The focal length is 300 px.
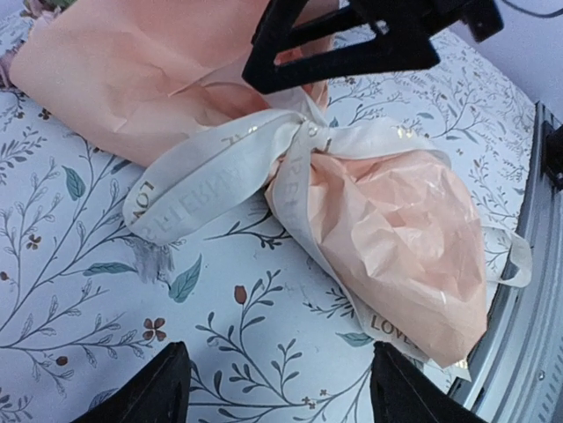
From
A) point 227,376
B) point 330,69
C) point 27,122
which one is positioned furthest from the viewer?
point 27,122

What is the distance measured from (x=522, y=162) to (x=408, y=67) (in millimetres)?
356

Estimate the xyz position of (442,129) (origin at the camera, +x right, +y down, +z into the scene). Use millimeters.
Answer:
(183, -86, 294)

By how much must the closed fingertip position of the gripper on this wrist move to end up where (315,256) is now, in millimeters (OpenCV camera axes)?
(19, -26, 64)

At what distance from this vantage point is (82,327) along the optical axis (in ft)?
0.452

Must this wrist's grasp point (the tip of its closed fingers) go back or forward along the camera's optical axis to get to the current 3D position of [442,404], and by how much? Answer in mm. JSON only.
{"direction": "back", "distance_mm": 40}

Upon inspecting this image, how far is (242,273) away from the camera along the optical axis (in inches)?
6.91

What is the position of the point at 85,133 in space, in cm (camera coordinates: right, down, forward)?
(-12.9, -4.9, 16.7)

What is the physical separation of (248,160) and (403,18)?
9.8 centimetres

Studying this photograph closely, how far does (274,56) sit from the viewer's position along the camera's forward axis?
0.112 metres

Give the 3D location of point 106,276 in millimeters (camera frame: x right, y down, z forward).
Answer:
(-103, 41, 156)

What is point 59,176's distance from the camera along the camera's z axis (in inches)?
6.99

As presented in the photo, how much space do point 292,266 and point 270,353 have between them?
0.055m

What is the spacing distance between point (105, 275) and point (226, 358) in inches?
3.40

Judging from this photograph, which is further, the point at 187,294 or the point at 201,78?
the point at 201,78

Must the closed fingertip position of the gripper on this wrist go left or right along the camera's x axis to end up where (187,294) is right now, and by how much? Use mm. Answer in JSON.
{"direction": "left", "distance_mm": 53}

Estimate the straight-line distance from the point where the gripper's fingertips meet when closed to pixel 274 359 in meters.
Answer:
0.069

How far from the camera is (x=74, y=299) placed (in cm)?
14.4

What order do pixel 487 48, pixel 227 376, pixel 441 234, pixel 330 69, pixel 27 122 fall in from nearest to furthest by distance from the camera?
pixel 330 69 → pixel 227 376 → pixel 441 234 → pixel 27 122 → pixel 487 48

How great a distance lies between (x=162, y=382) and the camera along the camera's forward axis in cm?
7.0

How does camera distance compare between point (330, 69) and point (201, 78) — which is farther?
point (201, 78)

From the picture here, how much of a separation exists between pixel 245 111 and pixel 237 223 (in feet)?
0.234

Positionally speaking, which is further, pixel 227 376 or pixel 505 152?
pixel 505 152

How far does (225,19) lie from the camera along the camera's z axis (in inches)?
6.95

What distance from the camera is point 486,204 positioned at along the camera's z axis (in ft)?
0.829

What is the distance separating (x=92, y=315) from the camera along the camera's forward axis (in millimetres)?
143

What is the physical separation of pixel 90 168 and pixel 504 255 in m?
0.360
